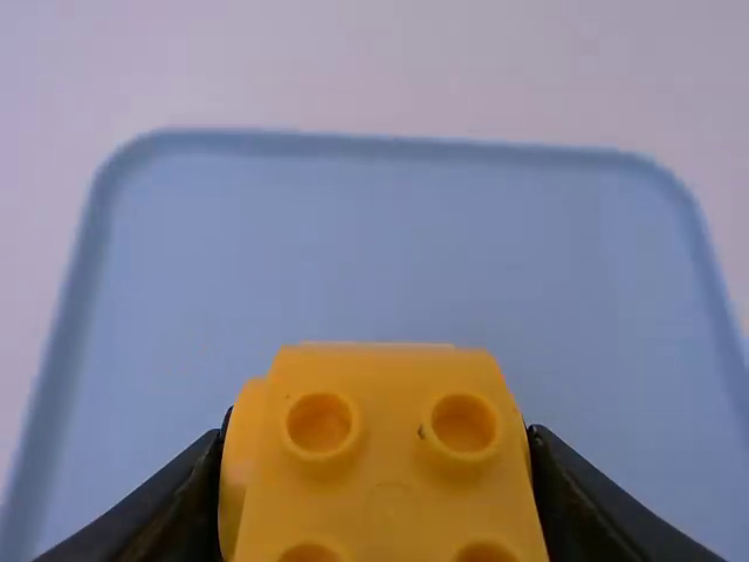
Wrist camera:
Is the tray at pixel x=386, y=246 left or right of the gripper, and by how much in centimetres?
right: 0.3 centimeters
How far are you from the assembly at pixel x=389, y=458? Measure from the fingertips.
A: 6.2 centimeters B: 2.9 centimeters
B
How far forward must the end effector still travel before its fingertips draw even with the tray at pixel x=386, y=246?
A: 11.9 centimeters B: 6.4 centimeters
A
